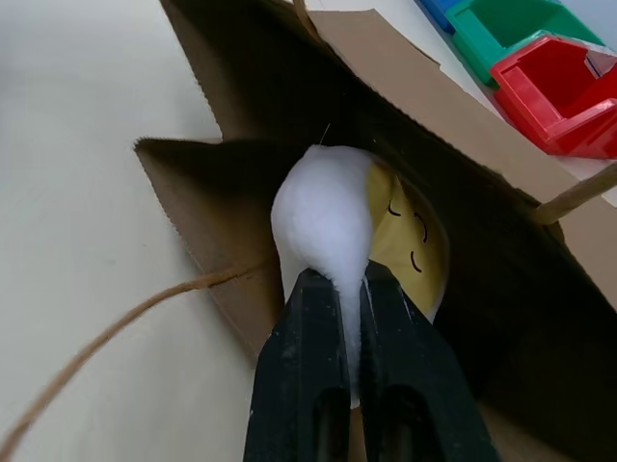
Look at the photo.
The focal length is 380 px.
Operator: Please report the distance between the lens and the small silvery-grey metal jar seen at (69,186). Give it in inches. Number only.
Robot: not in this picture
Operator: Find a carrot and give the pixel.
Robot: no carrot in view
